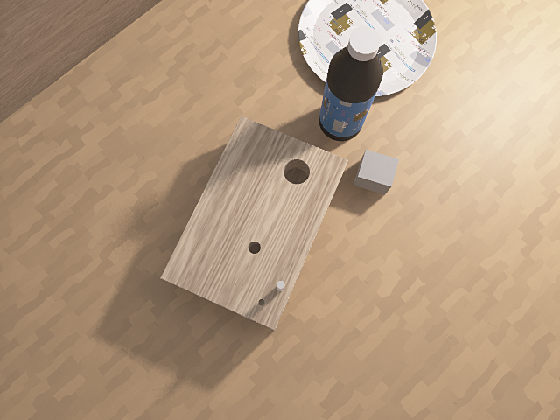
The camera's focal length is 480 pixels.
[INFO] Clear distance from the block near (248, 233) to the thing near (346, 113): 1.7 inches
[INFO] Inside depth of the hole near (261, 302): 0.2 inches
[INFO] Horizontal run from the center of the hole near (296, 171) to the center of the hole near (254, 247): 4.0 inches
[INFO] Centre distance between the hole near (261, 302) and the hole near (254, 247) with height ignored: 2.4 inches
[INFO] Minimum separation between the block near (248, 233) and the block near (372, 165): 0.7 inches
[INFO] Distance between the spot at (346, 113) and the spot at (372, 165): 3.0 inches
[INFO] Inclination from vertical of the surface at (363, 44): 90 degrees
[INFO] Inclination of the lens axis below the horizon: 77 degrees
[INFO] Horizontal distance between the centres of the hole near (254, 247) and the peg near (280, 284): 2.1 inches
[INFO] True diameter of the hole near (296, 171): 1.2 inches
